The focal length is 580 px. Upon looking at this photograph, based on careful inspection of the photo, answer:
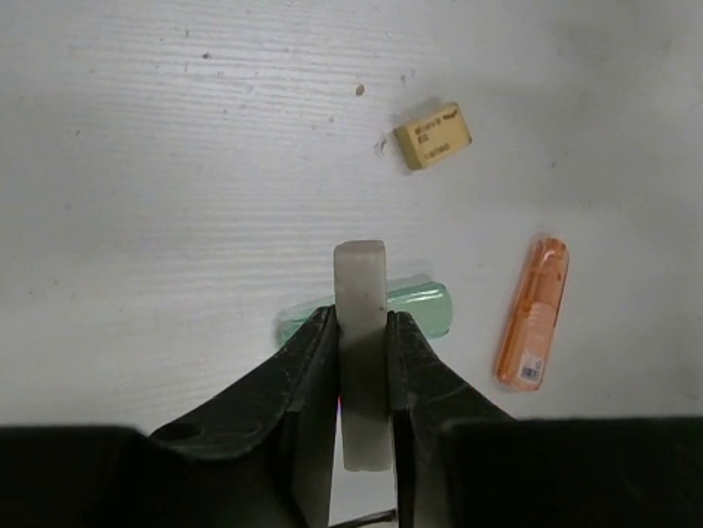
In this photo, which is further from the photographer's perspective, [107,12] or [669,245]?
[669,245]

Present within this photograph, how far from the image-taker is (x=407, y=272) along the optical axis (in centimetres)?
28.8

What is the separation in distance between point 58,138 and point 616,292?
1.013 feet

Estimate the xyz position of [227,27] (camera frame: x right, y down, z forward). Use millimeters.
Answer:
(-52, -99, 246)

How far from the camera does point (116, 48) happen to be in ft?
0.75

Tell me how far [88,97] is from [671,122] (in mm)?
337

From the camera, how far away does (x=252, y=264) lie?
0.26 metres

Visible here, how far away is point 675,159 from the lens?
0.36 m

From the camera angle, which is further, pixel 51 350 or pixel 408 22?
pixel 408 22

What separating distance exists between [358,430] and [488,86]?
0.22 metres

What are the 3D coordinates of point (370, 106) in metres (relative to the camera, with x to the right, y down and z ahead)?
(0.009, -0.075, 0.274)

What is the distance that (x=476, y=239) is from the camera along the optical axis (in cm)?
30.4

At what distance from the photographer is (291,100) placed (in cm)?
25.9

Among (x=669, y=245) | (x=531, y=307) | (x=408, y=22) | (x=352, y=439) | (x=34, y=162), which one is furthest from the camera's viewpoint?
(x=669, y=245)

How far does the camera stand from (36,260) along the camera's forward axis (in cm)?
22.3

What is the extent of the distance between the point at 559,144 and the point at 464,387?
10.58 inches

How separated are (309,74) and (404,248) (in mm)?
93

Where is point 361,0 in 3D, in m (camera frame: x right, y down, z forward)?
(0.005, -0.123, 0.269)

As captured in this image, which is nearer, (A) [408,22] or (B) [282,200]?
(B) [282,200]

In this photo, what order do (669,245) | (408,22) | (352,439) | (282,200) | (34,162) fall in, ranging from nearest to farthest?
(352,439) → (34,162) → (282,200) → (408,22) → (669,245)

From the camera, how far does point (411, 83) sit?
283 mm

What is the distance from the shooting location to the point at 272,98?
25.5cm

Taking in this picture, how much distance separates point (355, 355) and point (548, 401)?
23.6 cm
